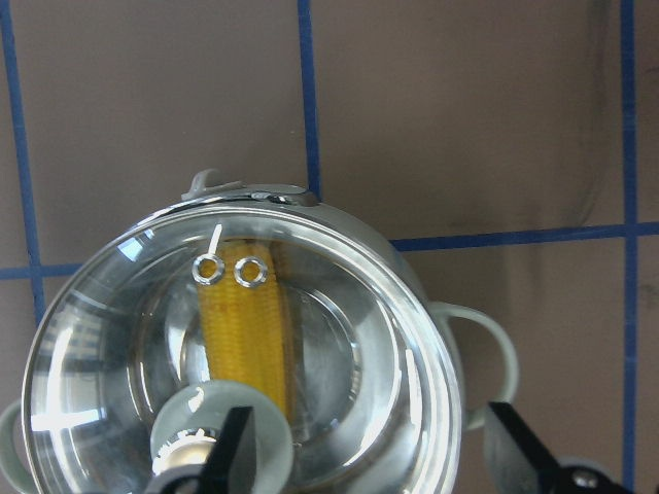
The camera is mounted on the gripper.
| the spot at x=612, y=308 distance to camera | 37 centimetres |
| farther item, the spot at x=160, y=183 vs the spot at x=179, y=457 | the spot at x=160, y=183 |
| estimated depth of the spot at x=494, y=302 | 38 centimetres |
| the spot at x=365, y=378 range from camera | 34 centimetres |
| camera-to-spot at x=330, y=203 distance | 38 centimetres |
